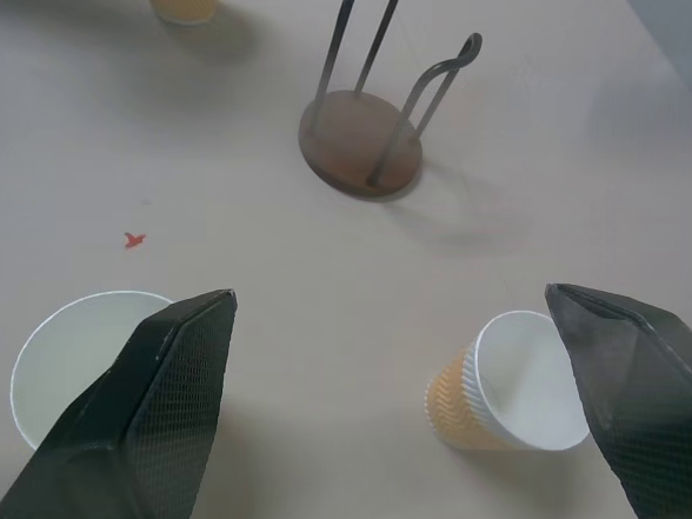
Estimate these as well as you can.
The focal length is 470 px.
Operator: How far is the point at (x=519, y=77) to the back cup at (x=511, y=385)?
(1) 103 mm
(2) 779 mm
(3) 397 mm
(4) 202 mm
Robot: 3
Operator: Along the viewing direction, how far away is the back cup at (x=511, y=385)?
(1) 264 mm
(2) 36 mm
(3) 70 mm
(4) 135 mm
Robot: 1
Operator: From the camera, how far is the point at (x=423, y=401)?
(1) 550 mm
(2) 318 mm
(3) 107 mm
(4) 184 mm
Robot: 2
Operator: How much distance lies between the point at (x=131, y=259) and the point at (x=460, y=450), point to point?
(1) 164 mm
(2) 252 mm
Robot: 2
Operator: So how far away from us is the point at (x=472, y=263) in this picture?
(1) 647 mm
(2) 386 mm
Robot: 2
